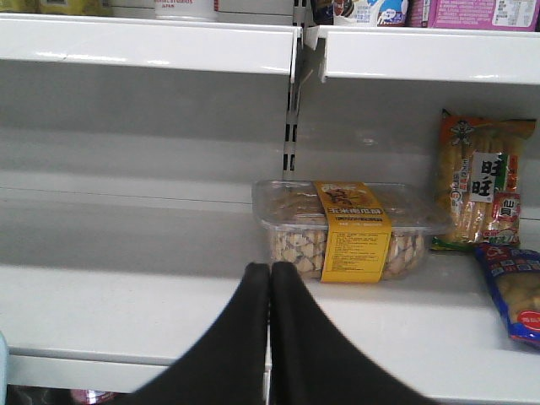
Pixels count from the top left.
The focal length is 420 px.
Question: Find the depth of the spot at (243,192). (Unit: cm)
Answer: It's 70.8 centimeters away.

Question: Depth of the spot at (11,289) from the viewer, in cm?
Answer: Roughly 48.8 centimeters.

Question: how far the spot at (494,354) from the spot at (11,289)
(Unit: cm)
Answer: Around 53.0 centimeters, point to point.

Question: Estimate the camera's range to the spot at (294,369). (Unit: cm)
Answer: Roughly 6.8 centimeters from the viewpoint.

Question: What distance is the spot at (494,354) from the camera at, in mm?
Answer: Approximately 421 millimeters.

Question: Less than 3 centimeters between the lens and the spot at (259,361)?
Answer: no

